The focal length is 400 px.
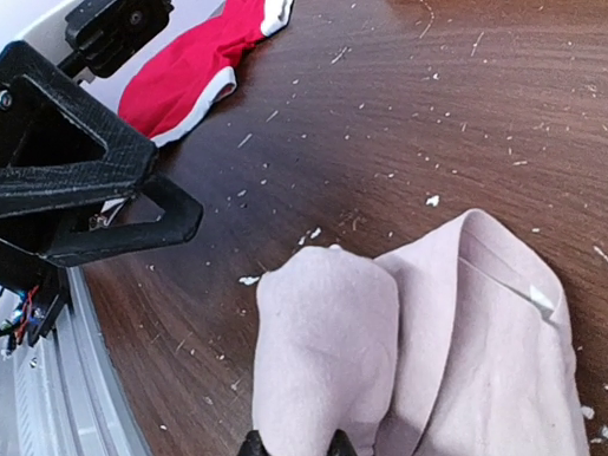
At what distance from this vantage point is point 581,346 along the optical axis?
0.271 ft

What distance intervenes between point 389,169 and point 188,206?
0.080 metres

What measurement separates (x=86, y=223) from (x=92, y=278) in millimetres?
154

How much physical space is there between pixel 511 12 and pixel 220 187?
187 mm

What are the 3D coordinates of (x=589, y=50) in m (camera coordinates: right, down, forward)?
(0.111, -0.069, 0.118)

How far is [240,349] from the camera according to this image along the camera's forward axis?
15.5 centimetres

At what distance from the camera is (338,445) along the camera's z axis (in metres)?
0.077

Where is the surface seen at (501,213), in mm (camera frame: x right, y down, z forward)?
(61, -5, 115)

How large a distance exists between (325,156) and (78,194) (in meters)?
0.116

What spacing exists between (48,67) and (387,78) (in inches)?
6.02

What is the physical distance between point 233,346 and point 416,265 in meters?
0.084

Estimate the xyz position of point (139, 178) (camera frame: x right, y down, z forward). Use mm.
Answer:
(-45, -14, 104)

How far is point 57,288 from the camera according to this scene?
12.08 inches

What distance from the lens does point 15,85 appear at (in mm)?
106

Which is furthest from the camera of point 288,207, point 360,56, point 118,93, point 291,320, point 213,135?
point 118,93

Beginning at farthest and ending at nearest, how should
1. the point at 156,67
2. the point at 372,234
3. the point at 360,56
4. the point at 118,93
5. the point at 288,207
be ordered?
the point at 118,93 → the point at 156,67 → the point at 360,56 → the point at 288,207 → the point at 372,234

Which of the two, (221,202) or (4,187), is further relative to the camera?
(221,202)

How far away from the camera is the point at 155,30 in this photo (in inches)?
6.92

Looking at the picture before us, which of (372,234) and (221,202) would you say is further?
(221,202)

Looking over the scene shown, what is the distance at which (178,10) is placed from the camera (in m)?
0.546

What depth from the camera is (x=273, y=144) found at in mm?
221

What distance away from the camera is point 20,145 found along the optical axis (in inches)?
4.45

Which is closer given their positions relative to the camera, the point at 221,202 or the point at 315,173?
the point at 315,173
